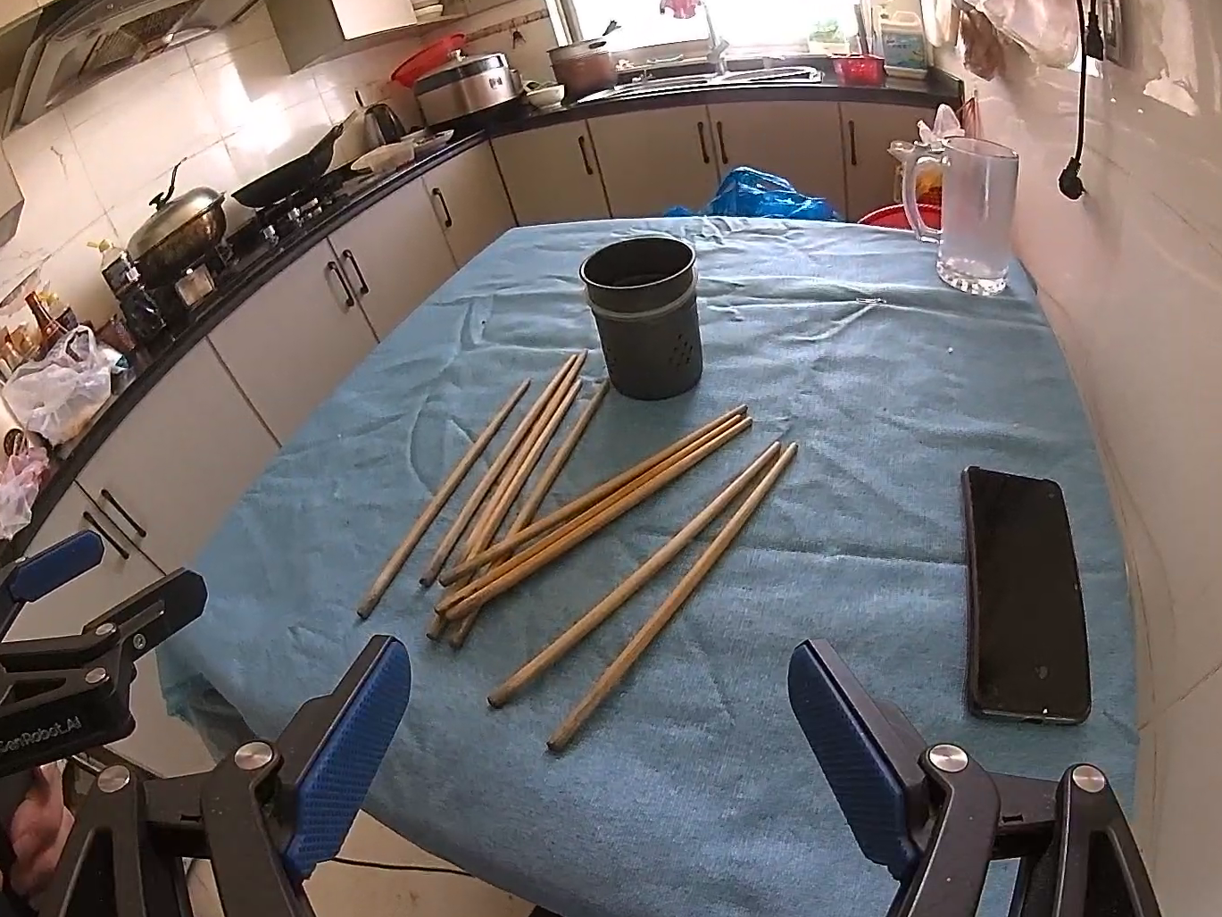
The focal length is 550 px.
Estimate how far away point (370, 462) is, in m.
0.44
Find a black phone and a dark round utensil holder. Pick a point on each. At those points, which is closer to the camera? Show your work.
Black phone: at (1024, 590), depth ~ 22.8 cm
Dark round utensil holder: at (647, 317), depth ~ 35.0 cm
Compare the depths: 22.8 < 35.0
Closer: black phone
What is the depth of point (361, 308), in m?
1.22
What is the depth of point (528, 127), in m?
1.44
